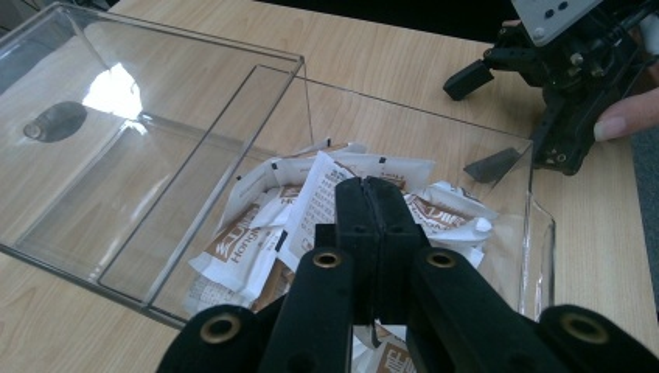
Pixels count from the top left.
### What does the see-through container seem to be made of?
Clear plastic

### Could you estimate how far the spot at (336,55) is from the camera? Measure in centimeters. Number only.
36.7

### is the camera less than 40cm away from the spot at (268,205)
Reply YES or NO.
YES

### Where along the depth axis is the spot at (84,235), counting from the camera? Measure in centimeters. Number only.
25.9

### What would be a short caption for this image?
Gripper reaching for paper packets

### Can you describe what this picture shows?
A black gripper reaches into an open clear container holding white and brown printed packets on a wooden-looking table, with another black gripper and part of a hand at the upper right.

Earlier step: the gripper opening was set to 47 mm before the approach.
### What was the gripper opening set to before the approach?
47 mm

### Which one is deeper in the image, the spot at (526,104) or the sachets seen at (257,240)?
spot at (526,104)

